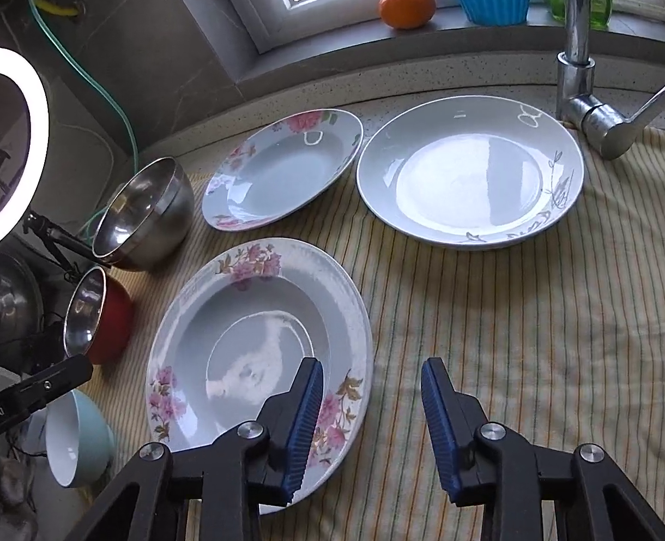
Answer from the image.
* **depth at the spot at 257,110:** 483 mm.
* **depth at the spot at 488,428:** 67 mm.
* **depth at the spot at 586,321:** 163 mm.
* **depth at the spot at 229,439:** 75 mm.
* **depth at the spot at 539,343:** 172 mm.
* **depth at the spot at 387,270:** 236 mm.
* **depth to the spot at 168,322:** 271 mm.
